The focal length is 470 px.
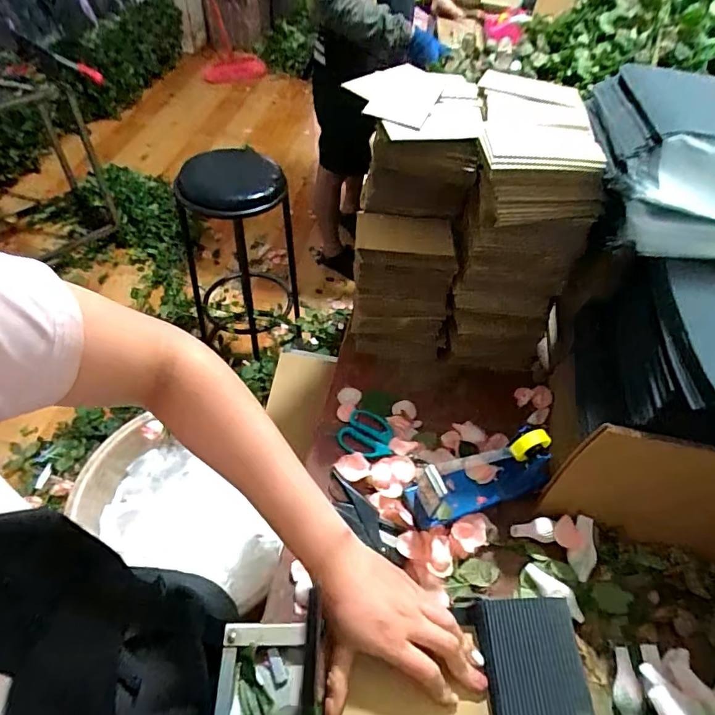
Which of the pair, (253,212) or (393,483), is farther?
(253,212)

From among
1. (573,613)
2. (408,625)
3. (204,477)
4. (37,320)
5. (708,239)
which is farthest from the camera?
(204,477)

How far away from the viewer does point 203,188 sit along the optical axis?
1.367 m

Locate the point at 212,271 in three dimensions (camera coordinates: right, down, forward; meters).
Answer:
(-0.671, -0.395, 2.175)

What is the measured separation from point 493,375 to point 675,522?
328 millimetres

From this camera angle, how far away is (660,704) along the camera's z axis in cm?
43.4

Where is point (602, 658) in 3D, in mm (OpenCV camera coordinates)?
(292, 358, 561)

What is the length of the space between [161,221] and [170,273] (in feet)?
0.764

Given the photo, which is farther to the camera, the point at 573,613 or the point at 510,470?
the point at 510,470

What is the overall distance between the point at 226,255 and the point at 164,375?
185.1 cm

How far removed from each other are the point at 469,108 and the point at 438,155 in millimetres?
120

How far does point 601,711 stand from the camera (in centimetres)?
52.5

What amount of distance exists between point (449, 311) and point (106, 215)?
1969 millimetres

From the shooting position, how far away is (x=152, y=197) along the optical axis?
83.25 inches

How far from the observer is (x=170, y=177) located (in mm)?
2452

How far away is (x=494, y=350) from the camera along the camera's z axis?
79.5cm

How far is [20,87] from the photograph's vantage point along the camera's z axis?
5.156 feet

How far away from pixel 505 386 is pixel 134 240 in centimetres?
191.5

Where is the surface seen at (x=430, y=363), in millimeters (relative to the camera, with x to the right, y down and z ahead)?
(130, 10, 834)

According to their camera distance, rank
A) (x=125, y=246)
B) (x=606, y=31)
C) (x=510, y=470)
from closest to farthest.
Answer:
(x=510, y=470), (x=606, y=31), (x=125, y=246)

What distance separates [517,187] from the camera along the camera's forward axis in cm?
58.2

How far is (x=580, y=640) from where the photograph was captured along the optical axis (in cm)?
57.1

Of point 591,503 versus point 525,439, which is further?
point 591,503
